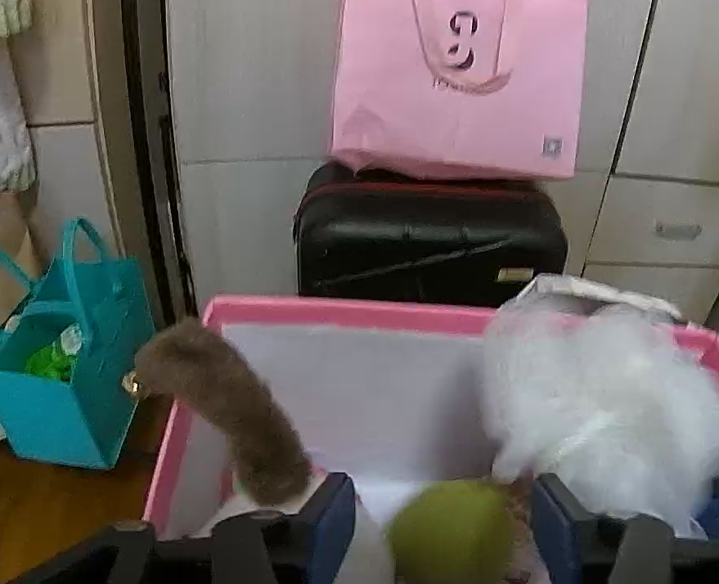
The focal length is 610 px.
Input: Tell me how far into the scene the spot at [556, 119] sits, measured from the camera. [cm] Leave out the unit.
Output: 73.5
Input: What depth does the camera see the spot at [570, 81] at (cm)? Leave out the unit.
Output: 72.4
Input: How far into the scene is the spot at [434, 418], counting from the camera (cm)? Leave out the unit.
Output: 25.2
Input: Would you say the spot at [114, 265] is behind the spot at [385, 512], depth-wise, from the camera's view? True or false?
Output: true
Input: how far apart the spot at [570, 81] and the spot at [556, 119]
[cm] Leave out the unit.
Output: 5.5
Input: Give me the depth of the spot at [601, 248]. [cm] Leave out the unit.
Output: 105.0
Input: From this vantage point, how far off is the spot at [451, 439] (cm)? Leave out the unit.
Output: 25.8
